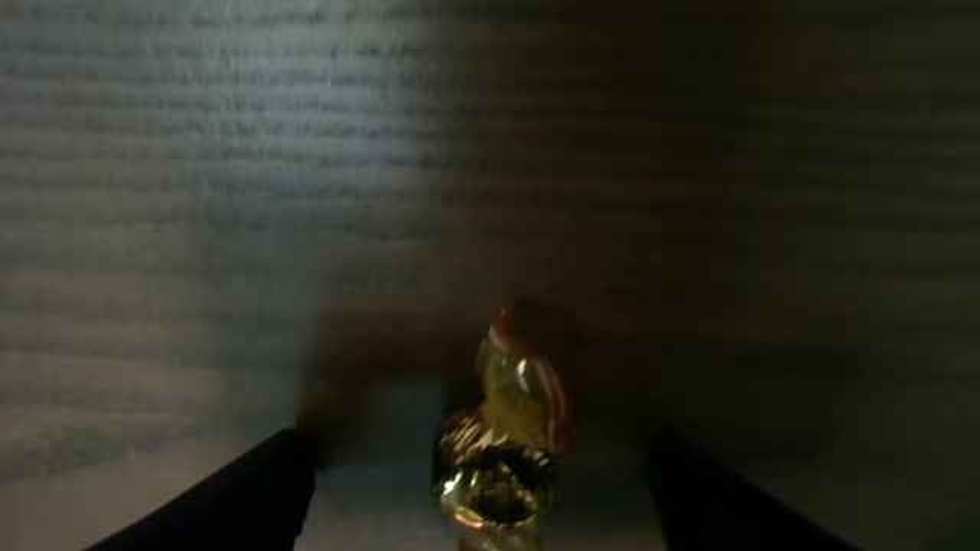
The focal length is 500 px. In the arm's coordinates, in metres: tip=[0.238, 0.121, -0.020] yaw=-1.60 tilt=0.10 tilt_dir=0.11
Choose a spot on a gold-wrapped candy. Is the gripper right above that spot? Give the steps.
Gold-wrapped candy: at (509, 429)
Going straight down, the gripper lands at: (488, 434)
Error right in the image ≈ 0.004 m
Error up in the image ≈ 0.012 m
Image right, in the arm's axes = (cos(yaw), sin(yaw)) = (cos(-1.60), sin(-1.60)) = (-0.029, -1.000)
Image up, in the arm's axes = (-sin(yaw), cos(yaw)) = (1.000, -0.029)
Move = error right * image right + error up * image up = 0.004 * (-0.029, -1.000) + 0.012 * (1.000, -0.029) = (0.012, -0.004) m
Goal = tip + move = (0.238, 0.121) + (0.012, -0.004) = (0.250, 0.117) m
Length of the move = sqrt(0.012^2 + (-0.004)^2) = 0.013 m
Lined up (within 0.02 m)? 0.013 < 0.02, so yes
